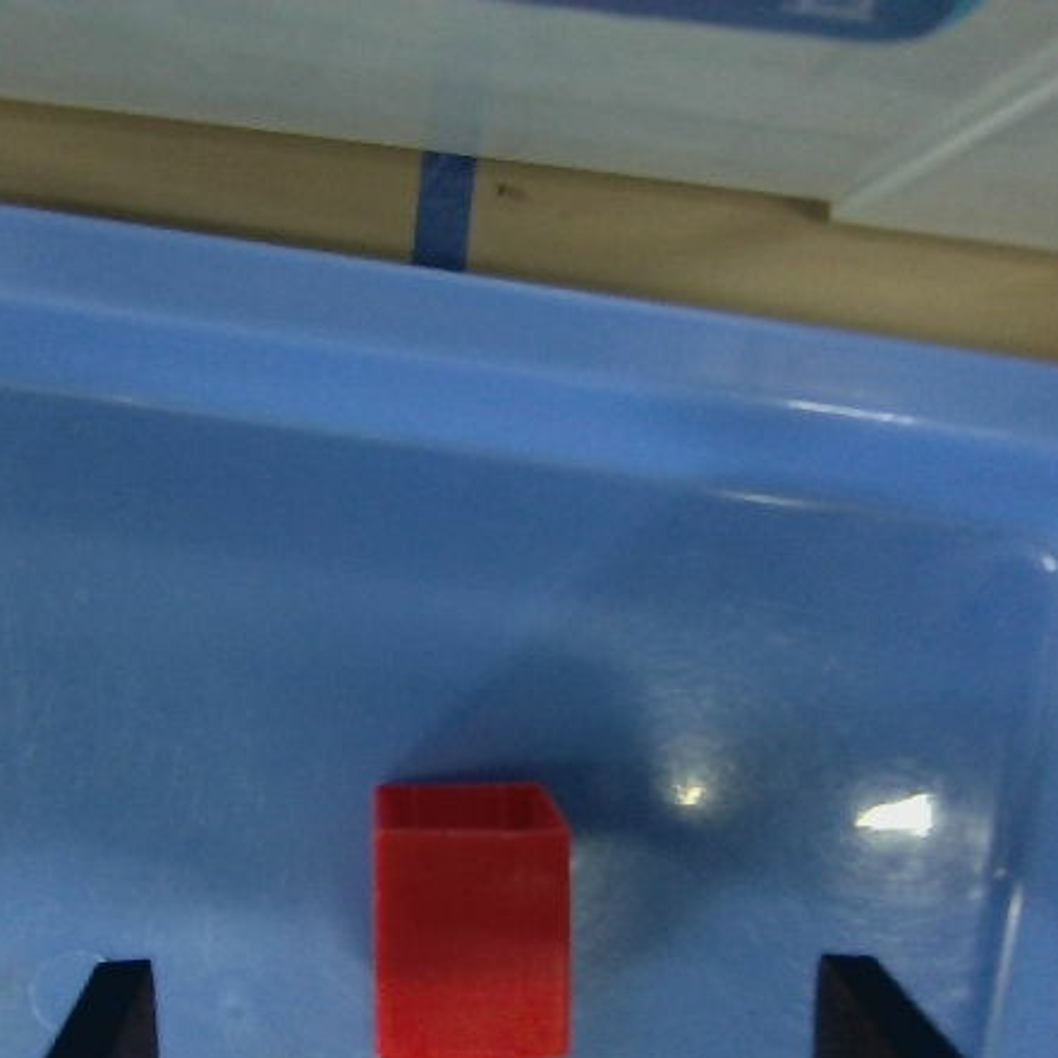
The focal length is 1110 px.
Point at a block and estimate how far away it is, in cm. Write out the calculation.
Location: (465, 946)
Endpoints: (374, 965), (573, 965)
Apparent size = 573 - 374 = 199 px
True size ≈ 3.1 cm
Depth = focal length · true size / apparent size = 1110 · 3.1 / 199 = 17.3 cm
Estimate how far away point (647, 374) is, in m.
0.176
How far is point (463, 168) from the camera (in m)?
0.201
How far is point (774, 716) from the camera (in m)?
0.207
